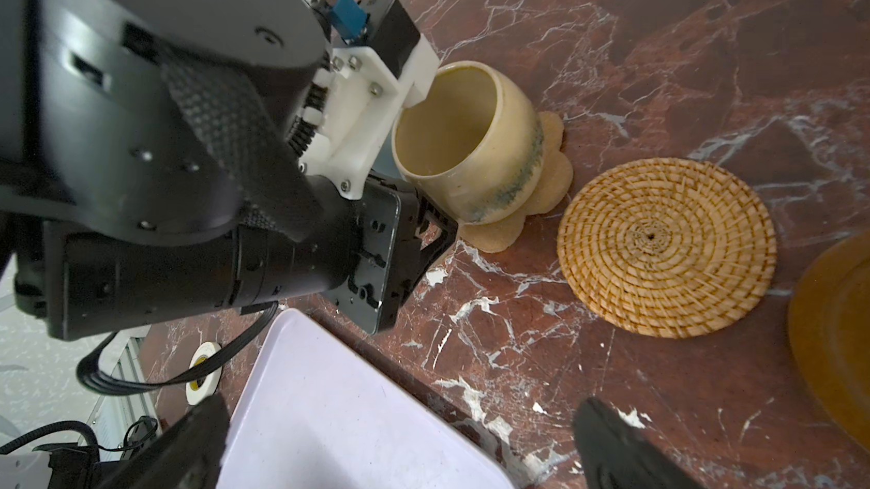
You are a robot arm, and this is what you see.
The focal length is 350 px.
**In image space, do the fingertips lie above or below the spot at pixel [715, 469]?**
Above.

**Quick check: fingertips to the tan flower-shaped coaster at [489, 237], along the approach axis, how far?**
Roughly 18.1 centimetres.

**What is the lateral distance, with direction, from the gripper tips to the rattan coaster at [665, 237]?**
Right 16.6 centimetres.

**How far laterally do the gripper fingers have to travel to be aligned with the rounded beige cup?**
Right 4.8 centimetres.

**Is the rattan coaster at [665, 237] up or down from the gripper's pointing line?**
Down.

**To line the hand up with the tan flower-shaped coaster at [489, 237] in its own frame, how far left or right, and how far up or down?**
Right 7.9 centimetres, down 5.6 centimetres.

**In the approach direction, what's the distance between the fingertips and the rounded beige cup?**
Roughly 13.9 centimetres.

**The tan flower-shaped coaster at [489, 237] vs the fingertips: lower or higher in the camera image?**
Higher.

